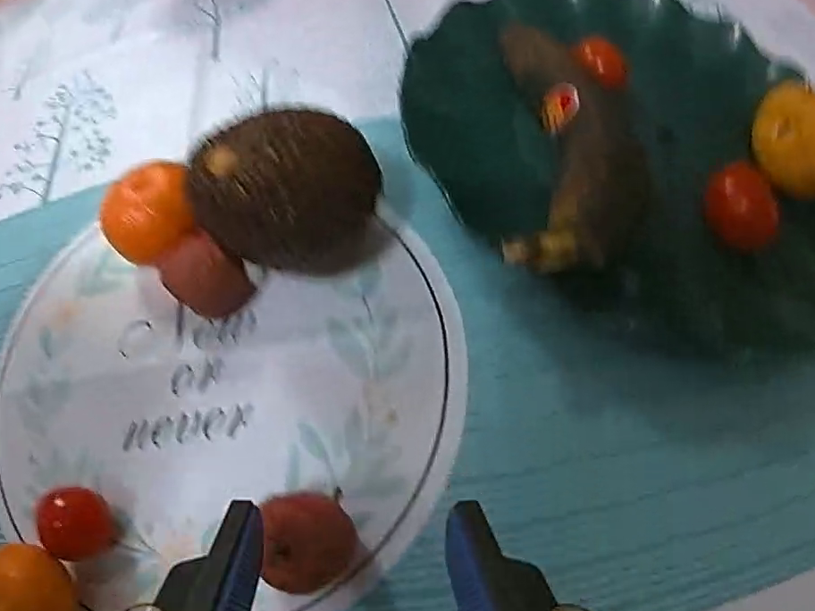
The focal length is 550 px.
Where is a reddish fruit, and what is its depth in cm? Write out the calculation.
Location: (204, 276)
Endpoints: (175, 247), (238, 310)
Size in pixels = √((238 − 175)² + (310 − 247)²) = 89 px
Actual size ≈ 3.2 cm
Distance from the camera = focal length × actual size ÷ size in pixels = 550 × 3.2 ÷ 89 = 19.8 cm
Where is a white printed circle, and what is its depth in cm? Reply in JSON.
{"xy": [218, 383], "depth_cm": 19.2}
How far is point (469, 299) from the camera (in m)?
0.192
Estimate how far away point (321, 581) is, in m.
0.147
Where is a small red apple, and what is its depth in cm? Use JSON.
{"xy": [306, 542], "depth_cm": 14.3}
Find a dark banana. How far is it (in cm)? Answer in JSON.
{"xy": [597, 177], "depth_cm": 16.1}
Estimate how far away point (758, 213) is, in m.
0.158
